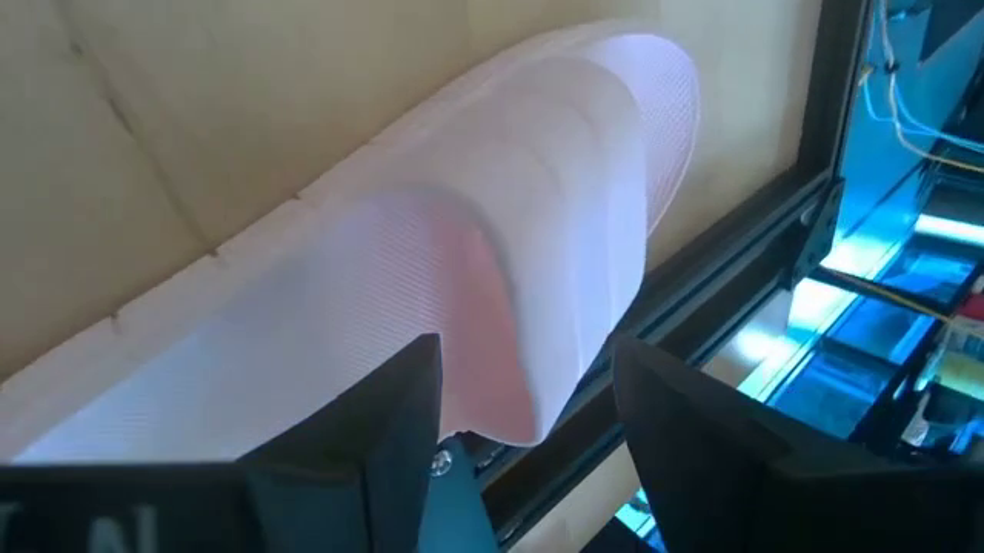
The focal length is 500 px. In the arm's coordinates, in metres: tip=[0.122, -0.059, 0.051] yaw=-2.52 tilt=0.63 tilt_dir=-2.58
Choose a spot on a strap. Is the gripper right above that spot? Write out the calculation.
Strap: pixel (508, 292)
Going straight down, the gripper lands at: (428, 286)
Offset right in the picture ~ 0.012 m
Offset up in the picture ~ 0.003 m
Picture right, in the arm's axes = (cos(yaw), sin(yaw)) = (cos(-2.52), sin(-2.52)) = (-0.813, -0.582)
Picture up, in the arm's axes = (-sin(yaw), cos(yaw)) = (0.582, -0.813)
Move = offset right * picture right + offset up * picture up = 0.012 * (-0.813, -0.582) + 0.003 * (0.582, -0.813) = (-0.008, -0.009) m
New position = tip + move = (0.122, -0.059) + (-0.008, -0.009) = (0.114, -0.068) m
Length of the move = sqrt((-0.008)**2 + (-0.009)**2) = 0.012 m
Lined up (within 0.02 m)? 0.012 < 0.02, so yes
